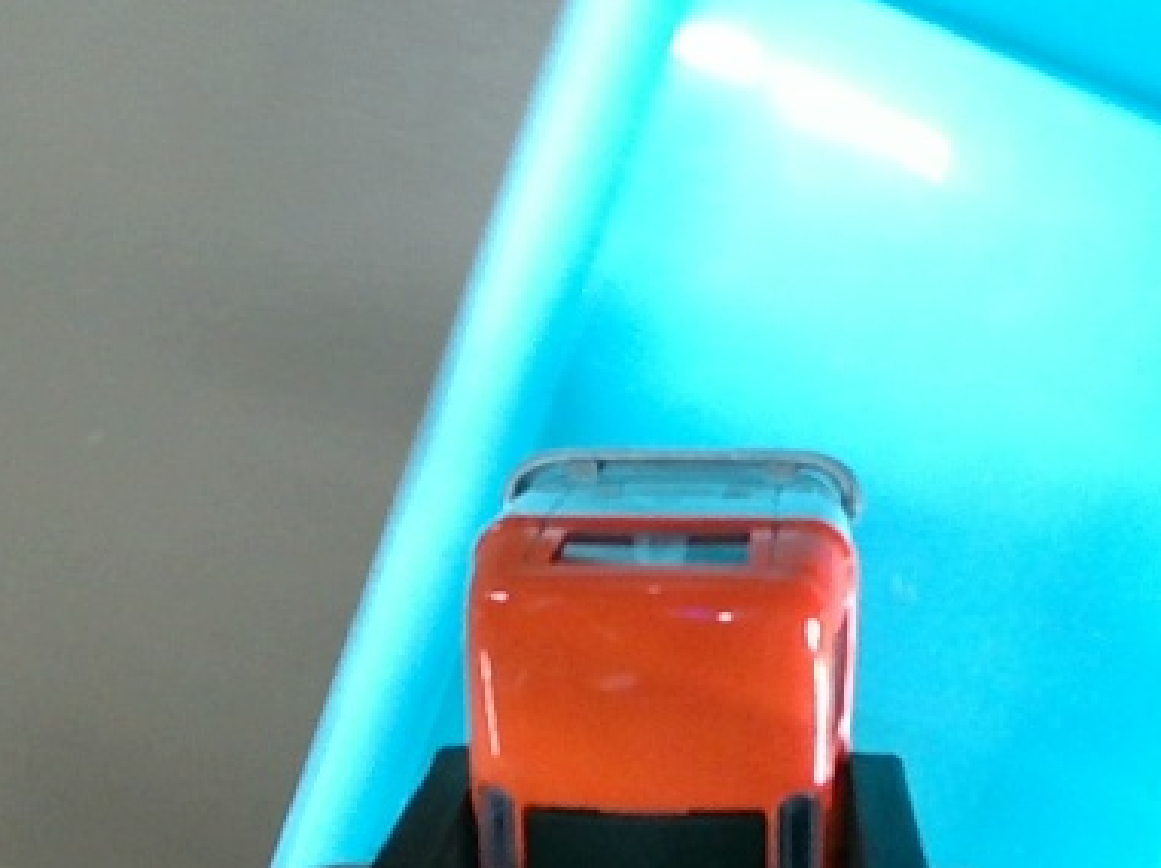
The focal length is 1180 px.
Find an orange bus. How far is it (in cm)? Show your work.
Position in the image: (662, 598)
Edges: (473, 784), (836, 784)
Size in pixels = 836 - 473 = 363 px
Physical size ≈ 4.0 cm
Depth = focal length · physical size / size in pixels = 1180 · 4.0 / 363 = 13.0 cm
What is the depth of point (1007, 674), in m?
0.330
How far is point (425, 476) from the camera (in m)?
0.228
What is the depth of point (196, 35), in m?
0.302
